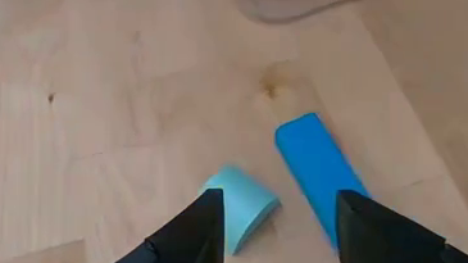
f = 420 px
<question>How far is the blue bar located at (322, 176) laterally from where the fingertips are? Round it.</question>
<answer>1 in right</answer>
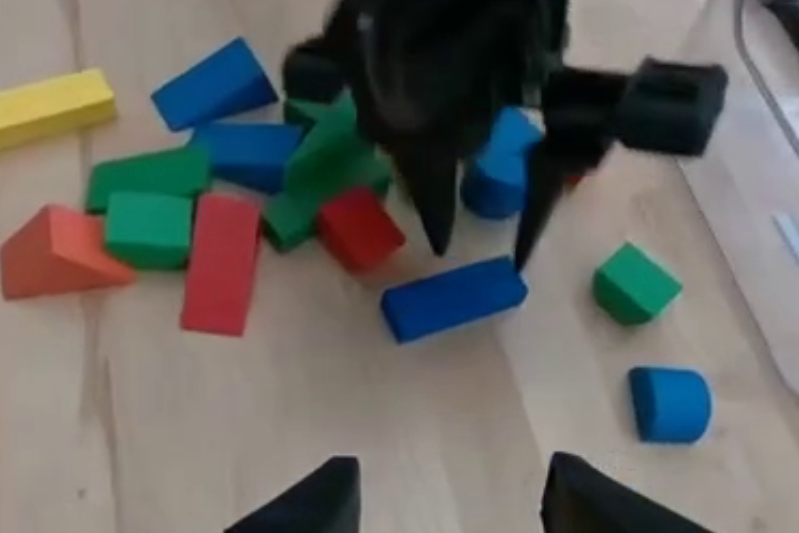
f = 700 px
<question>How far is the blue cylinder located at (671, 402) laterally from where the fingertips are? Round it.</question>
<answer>5 in right</answer>
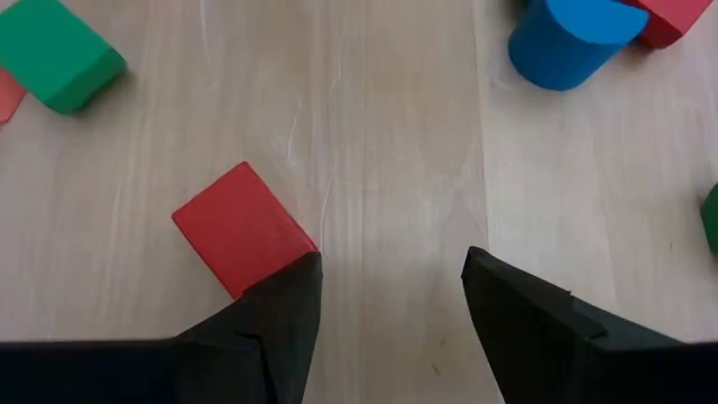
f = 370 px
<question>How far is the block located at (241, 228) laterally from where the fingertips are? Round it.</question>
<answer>2 in left</answer>
